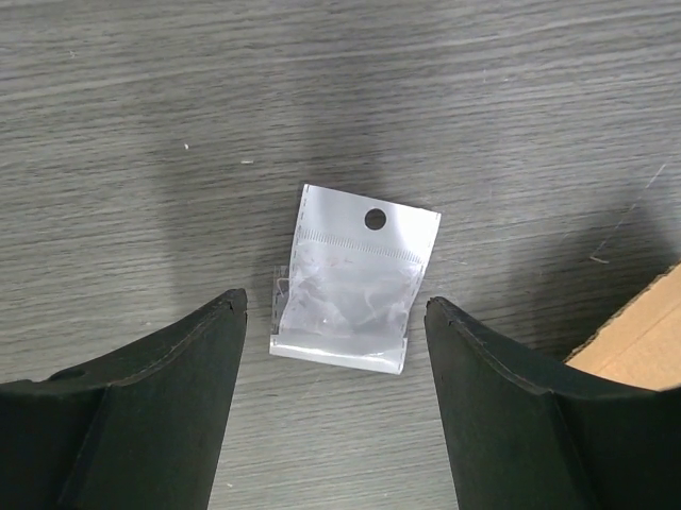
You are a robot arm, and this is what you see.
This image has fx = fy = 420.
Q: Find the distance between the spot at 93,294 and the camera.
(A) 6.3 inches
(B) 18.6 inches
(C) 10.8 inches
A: (A)
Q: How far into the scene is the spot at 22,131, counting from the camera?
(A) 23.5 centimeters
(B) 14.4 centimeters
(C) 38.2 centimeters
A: (B)
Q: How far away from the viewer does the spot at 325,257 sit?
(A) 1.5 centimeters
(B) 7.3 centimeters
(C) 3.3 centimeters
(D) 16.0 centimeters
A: (D)
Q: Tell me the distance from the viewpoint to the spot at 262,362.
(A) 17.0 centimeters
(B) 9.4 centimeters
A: (A)
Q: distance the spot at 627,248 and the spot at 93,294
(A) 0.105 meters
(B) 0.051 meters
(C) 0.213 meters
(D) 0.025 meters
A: (C)
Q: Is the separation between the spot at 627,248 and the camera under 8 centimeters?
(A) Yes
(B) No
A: (B)
